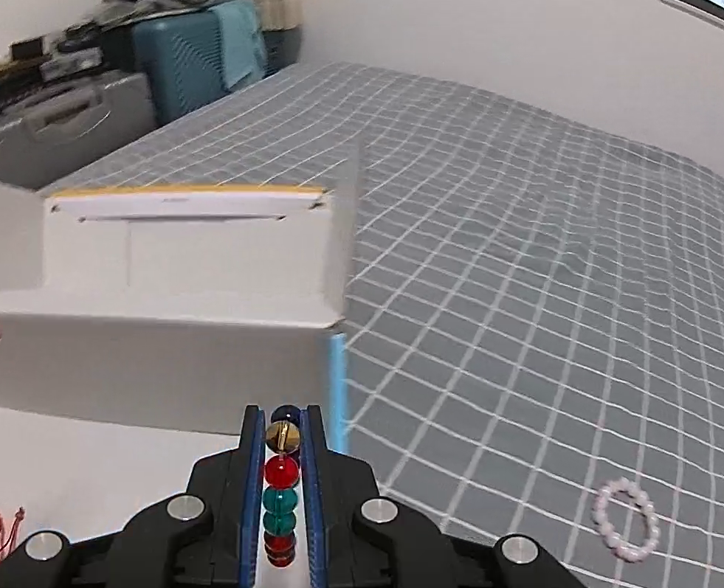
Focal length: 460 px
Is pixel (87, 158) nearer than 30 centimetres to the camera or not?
No

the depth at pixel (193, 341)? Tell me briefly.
Its depth is about 26 centimetres.

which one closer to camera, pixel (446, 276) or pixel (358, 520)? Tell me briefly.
Pixel (358, 520).

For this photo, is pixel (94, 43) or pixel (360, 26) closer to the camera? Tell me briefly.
Pretty sure it's pixel (94, 43).

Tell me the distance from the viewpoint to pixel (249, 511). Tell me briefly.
7 centimetres or so.

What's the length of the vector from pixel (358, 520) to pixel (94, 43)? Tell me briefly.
111 centimetres

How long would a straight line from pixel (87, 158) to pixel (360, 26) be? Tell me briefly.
Roughly 79 centimetres.

